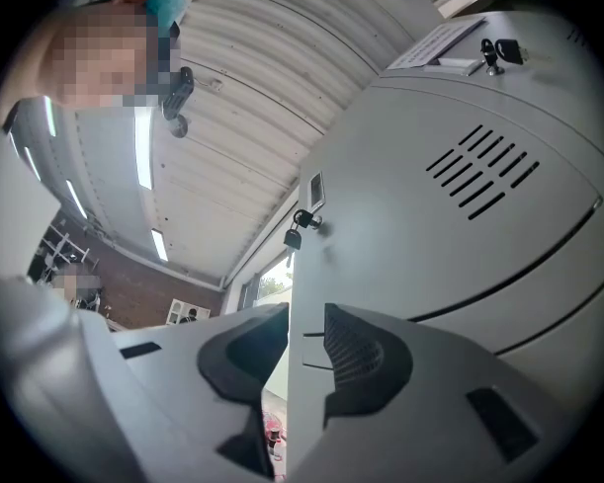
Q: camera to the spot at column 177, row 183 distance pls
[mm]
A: 1531mm
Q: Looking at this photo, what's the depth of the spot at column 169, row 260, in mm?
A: 3250mm
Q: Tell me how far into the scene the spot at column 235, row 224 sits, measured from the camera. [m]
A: 2.168m
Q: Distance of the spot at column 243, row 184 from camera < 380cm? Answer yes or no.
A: Yes
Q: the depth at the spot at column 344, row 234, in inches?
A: 6.2in
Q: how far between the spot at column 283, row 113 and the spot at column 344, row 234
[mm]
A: 1412mm
